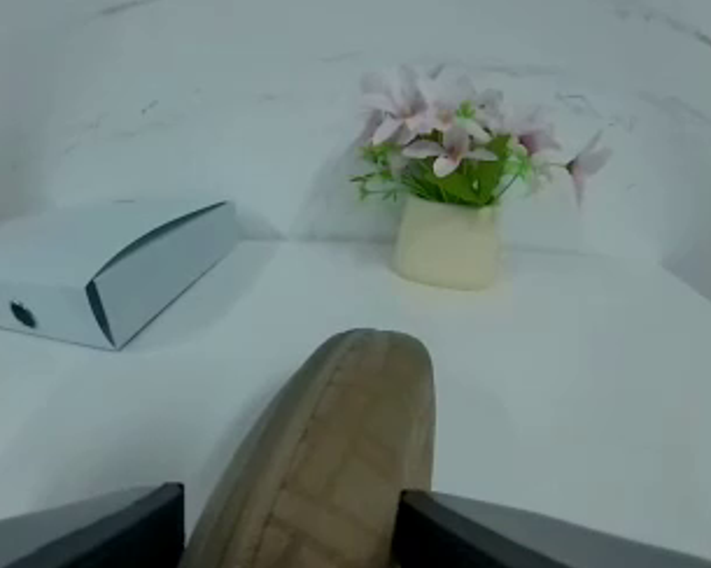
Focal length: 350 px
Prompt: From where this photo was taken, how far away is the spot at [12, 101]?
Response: 13.6 inches

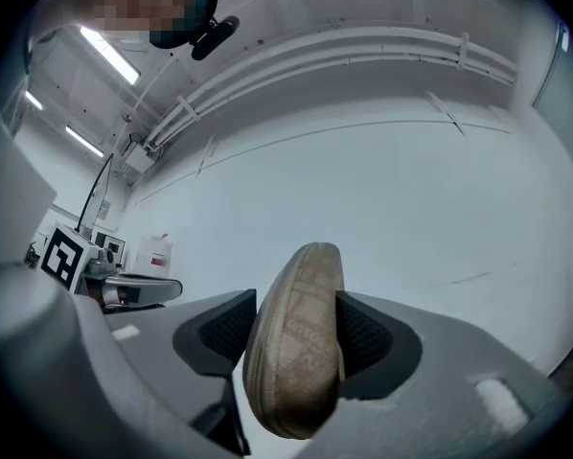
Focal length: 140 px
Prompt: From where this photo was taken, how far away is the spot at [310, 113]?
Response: 42.3 inches

